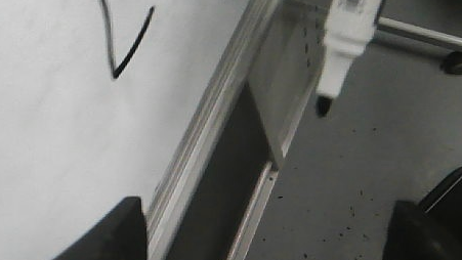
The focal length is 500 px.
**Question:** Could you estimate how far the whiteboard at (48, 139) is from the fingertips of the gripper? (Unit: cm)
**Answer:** The gap between the jaw tips and the whiteboard at (48, 139) is about 14.3 centimetres.

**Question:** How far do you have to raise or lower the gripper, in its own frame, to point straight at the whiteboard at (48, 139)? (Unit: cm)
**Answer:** The up/down move of the end effector in its own frame that lines it up with the whiteboard at (48, 139) is 2.6 centimetres down.

